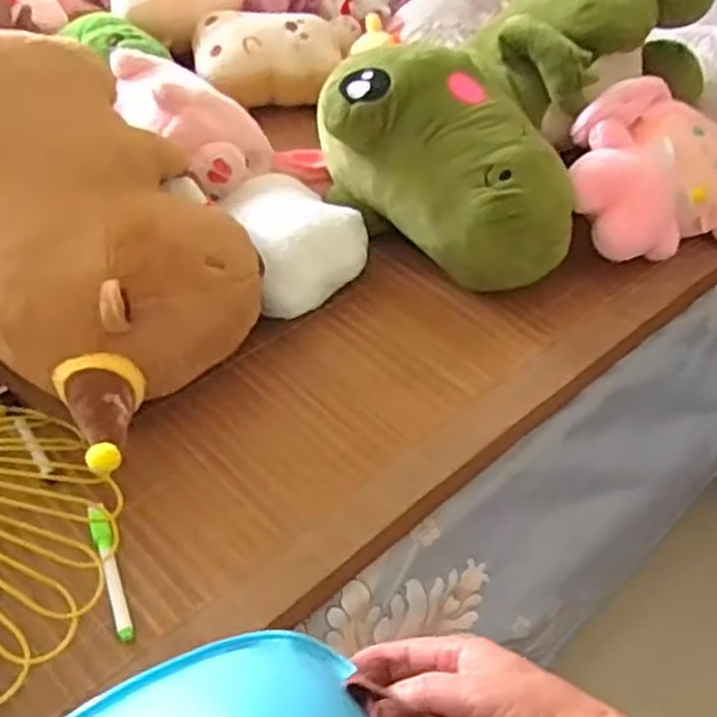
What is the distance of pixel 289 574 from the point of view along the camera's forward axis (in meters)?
0.568

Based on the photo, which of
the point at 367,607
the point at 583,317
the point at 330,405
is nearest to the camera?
the point at 367,607

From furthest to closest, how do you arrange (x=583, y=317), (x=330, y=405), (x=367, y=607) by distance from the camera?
1. (x=583, y=317)
2. (x=330, y=405)
3. (x=367, y=607)

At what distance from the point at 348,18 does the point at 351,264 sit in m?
0.512

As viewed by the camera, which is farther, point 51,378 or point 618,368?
point 618,368

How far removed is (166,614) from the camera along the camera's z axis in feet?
1.806

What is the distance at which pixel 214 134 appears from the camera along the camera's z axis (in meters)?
0.811

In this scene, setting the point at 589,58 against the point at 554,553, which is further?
the point at 589,58

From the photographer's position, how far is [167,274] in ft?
1.992

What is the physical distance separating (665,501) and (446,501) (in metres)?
0.335

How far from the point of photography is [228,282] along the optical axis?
0.654 meters

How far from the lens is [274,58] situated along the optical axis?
3.311 feet

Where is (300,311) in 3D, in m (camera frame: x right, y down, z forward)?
(-0.052, -0.043, 0.740)

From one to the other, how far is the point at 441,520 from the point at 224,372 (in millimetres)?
233

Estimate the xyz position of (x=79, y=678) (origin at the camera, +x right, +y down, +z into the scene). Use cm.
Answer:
(-18.1, 20.8, 51.6)

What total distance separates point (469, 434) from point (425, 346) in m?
0.114

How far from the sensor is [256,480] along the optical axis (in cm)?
62.7

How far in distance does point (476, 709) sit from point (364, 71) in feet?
1.897

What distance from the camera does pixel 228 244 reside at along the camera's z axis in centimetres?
65.8

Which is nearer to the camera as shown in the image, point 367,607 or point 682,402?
point 367,607

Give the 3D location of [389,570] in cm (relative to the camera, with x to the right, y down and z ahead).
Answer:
(2.4, 16.0, 59.4)

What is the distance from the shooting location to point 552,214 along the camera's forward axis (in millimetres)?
712

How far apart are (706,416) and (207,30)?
74.1cm
